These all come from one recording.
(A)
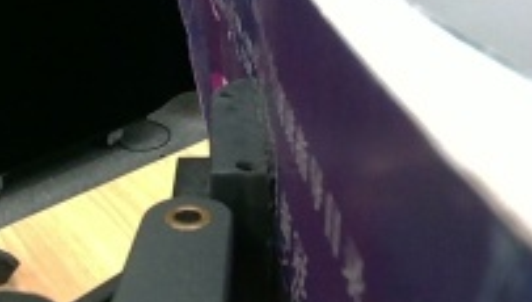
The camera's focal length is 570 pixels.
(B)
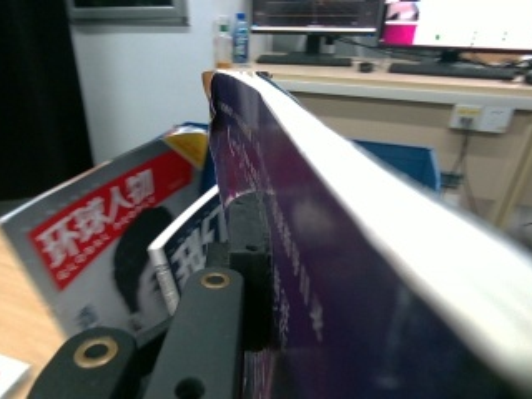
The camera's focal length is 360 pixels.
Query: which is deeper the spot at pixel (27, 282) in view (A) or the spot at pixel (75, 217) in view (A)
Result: The spot at pixel (75, 217) in view (A) is the more distant one.
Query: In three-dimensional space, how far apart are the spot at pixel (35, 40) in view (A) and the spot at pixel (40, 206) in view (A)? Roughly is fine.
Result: The distance is about 0.44m.
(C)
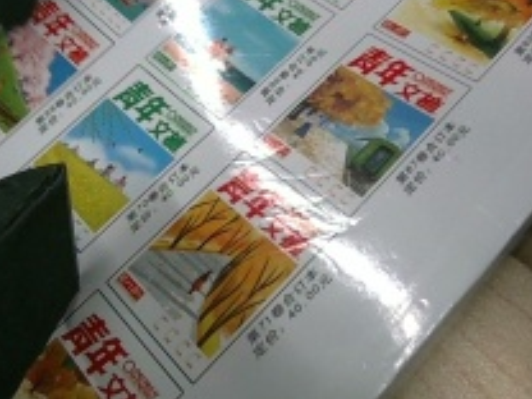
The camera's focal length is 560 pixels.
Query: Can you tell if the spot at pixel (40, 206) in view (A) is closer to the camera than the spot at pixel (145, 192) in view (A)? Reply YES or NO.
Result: NO.
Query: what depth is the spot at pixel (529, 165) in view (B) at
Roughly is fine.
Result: That's 1.34m.
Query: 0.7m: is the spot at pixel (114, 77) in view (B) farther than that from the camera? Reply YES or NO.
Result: YES.
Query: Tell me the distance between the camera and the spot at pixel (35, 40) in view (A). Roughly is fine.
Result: Its depth is about 1.37m.
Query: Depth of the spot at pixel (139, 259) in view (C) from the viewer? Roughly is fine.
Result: Maybe 0.10m.
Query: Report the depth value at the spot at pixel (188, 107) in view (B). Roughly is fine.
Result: Estimated at 1.61m.
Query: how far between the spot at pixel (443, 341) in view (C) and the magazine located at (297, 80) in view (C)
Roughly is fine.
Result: About 0.06m apart.
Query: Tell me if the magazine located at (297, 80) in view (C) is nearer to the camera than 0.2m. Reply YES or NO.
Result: YES.
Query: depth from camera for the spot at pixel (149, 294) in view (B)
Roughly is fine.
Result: Its depth is about 0.34m.
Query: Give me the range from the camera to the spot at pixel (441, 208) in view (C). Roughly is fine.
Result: Close to 0.09m.
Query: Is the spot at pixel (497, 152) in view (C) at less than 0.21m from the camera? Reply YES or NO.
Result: YES.
